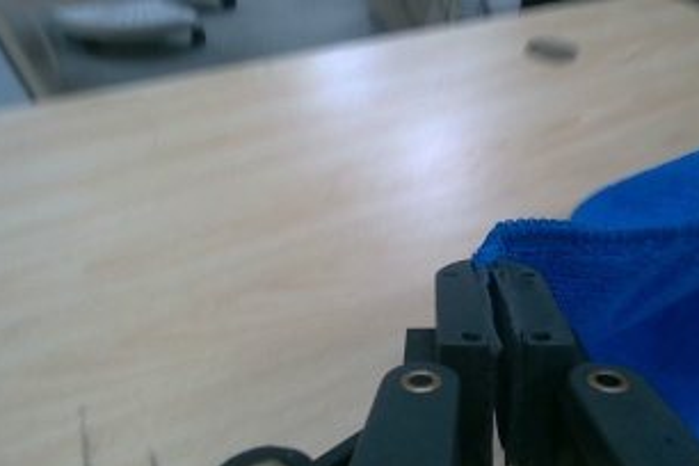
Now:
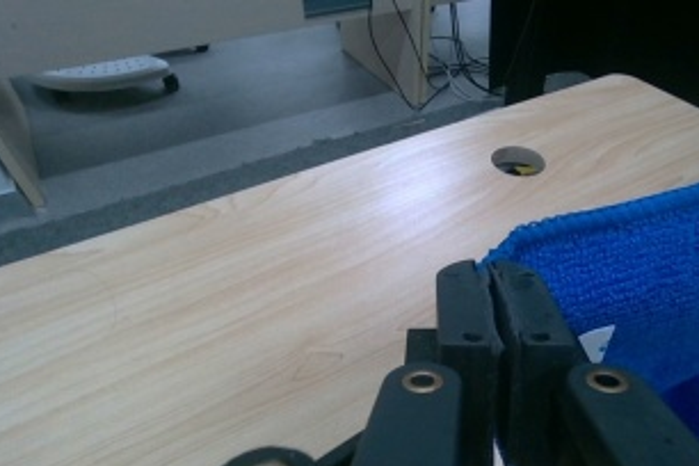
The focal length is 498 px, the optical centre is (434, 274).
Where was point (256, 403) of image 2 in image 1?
[295, 214]
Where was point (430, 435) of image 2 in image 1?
on the gripper
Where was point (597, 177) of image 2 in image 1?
[631, 66]
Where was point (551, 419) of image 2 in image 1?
on the gripper
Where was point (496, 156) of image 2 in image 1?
[531, 43]
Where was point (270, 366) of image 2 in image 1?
[308, 188]
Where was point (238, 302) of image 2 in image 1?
[276, 140]
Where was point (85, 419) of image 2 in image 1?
[131, 216]
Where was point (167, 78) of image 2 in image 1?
[195, 34]
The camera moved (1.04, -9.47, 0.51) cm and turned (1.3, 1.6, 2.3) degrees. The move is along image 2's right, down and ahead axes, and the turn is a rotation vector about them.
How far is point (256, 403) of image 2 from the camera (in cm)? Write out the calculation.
In image 1: (295, 214)
Lens distortion: small
With the camera's turn undone = (295, 214) rotated by (-1.3, -1.6, -2.3) degrees = (278, 231)
Shift in y = 231 - 403 = -172 px
Pixels from centre = 231 - 274 = -43 px
Depth = (focal length * move down - pixels from centre * move ahead) / shift = (498 * (-9.47) - (-43) * 0.51) / (-172) = (-4716.06 - (-21.93)) / (-172) = -4694.13 / (-172) = 27.3 cm
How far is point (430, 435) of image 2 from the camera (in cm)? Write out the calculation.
In image 1: it moves with the camera, so can't triangulate
Estimated depth ≈ 6.1 cm
